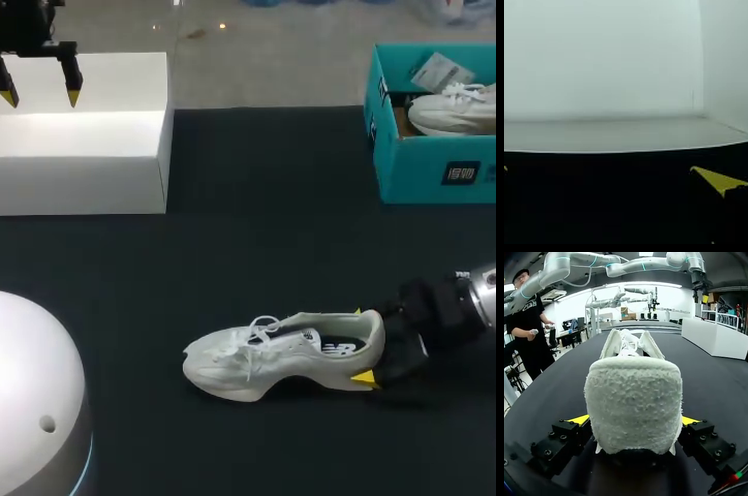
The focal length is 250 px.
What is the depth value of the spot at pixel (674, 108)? 14.1 in
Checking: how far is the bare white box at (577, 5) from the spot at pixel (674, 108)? 7.9 in
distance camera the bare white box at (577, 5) 12.5 in
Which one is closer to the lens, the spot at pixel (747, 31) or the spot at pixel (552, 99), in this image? The spot at pixel (747, 31)
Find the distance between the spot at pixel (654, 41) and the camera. 13.3 in
